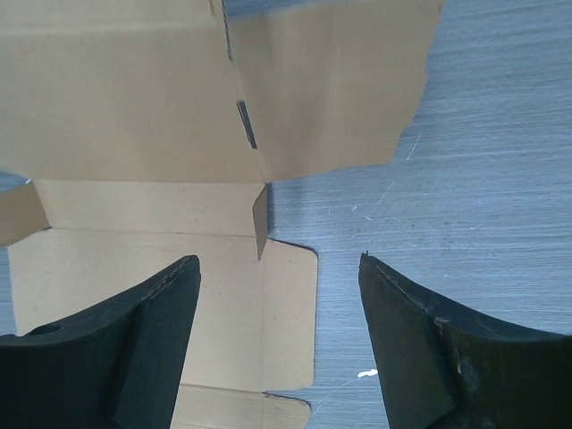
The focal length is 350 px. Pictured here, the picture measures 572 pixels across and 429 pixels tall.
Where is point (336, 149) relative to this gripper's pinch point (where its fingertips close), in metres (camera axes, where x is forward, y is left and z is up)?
(0.190, -0.056, 0.084)

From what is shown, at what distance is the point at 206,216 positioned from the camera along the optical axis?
37.9 centimetres

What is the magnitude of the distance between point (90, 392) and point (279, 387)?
1.193 ft

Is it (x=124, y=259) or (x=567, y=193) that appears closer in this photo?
(x=567, y=193)

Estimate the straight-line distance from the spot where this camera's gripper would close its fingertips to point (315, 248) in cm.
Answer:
22.1

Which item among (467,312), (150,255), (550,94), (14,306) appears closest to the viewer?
(467,312)

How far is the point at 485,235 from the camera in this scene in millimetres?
341

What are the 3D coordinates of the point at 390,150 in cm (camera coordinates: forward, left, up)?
(34.3, -10.7, 6.7)

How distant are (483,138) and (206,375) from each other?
1.270 ft

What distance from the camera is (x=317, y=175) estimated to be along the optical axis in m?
0.356

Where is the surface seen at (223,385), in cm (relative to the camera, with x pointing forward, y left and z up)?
(40.3, 6.6, -19.3)

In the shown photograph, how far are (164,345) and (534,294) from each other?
1.220ft

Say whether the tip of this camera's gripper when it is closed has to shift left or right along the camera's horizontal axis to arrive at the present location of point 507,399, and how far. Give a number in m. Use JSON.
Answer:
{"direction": "right", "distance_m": 0.039}

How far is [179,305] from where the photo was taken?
121 mm

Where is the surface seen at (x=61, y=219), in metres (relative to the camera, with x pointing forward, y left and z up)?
(0.406, 0.257, -0.001)

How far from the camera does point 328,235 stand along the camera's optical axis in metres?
0.363

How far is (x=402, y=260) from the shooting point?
0.355 m

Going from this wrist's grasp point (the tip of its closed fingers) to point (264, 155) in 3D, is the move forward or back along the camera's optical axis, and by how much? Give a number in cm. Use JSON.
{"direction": "forward", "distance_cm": 17.3}

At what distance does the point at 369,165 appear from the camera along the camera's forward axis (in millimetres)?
348

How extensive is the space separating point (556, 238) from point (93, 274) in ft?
1.614

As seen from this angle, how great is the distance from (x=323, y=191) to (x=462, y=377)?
0.299m

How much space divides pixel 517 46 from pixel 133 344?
15.31 inches

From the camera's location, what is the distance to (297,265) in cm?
37.2

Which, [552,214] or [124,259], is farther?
[124,259]

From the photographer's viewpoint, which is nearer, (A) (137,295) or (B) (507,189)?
(A) (137,295)

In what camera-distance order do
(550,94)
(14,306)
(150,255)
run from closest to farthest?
(550,94) < (150,255) < (14,306)

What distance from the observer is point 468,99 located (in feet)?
1.073
